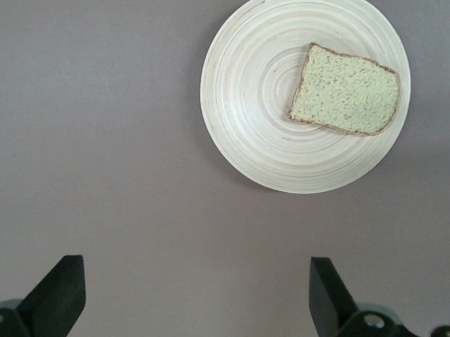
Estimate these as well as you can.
What left-right shift would put the TCP in line with the plate at column 254, row 62?
Answer:
Right: 5.9 centimetres.
Along the approach direction, how far must the gripper still advance to reach the plate at column 254, row 62?
Answer:
42.4 centimetres.
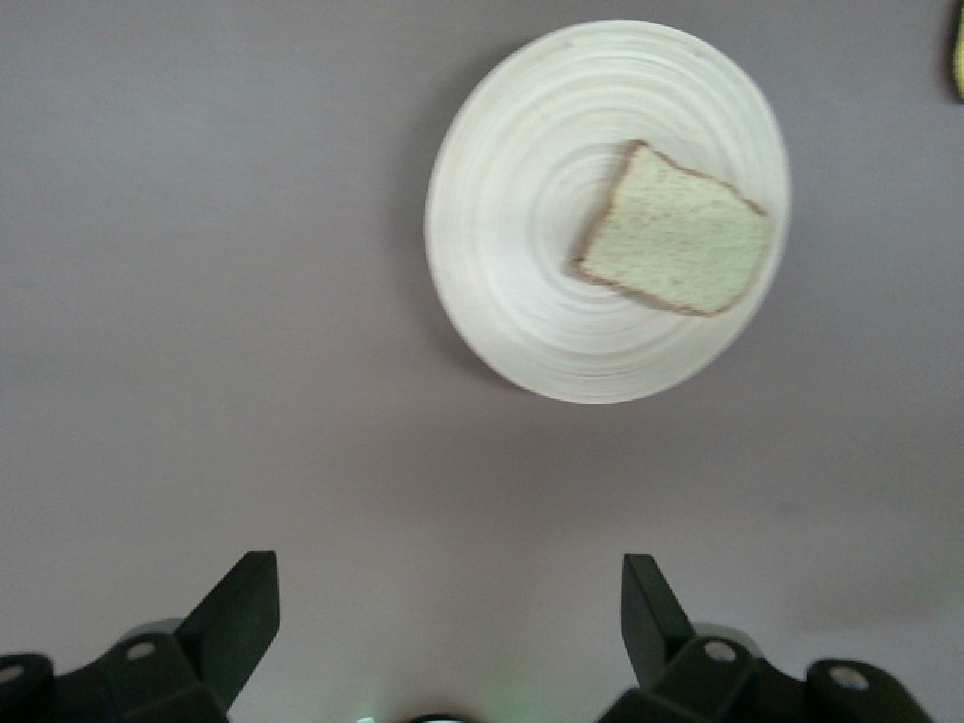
What left-right shift would put the TCP in line with the bread at column 678, row 240?
Answer:
Right: 17.1 centimetres.
Along the approach direction, how far must the gripper still advance to reach the plate at column 533, row 146?
Answer:
32.2 centimetres.
